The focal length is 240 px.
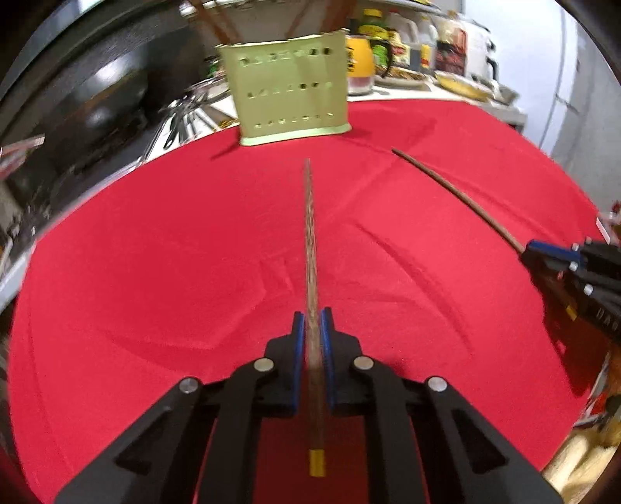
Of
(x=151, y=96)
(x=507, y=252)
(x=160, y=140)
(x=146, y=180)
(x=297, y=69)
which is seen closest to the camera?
(x=507, y=252)

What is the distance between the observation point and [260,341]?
0.425 feet

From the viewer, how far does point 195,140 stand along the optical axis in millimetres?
300

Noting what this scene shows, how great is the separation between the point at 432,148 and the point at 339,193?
0.153 metres

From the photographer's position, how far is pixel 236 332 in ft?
0.438

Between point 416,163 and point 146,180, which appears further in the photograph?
point 146,180

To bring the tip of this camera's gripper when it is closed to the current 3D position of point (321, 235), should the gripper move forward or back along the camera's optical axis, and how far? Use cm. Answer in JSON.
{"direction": "forward", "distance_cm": 4.0}

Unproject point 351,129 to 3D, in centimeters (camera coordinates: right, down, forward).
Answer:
(5.4, -16.9, 27.1)

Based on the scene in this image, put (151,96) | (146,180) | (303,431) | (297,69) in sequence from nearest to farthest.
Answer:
(303,431), (297,69), (146,180), (151,96)

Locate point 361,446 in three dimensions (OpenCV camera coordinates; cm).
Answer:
(2.6, 9.3, 9.1)

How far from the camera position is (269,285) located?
150mm

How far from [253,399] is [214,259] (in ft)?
0.410

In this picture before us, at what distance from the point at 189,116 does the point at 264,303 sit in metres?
0.511

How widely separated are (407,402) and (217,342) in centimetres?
11.0

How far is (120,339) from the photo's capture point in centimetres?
13.1

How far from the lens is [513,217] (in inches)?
6.67

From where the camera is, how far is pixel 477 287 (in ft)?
0.442

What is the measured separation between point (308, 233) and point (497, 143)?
0.354 meters

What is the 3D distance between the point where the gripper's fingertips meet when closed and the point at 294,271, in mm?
39

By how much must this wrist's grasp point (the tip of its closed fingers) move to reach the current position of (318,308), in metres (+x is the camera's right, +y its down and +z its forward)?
(0.005, -0.008, 0.006)

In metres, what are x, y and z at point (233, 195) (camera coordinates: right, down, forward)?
(-0.070, -0.061, 0.208)

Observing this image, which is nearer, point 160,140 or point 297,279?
point 297,279

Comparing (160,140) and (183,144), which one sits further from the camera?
(160,140)

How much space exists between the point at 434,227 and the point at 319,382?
0.139m

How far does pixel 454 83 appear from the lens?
16.16 inches

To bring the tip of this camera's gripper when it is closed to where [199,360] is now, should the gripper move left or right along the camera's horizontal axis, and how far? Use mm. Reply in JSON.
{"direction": "left", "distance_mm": 66}

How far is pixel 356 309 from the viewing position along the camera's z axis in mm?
136
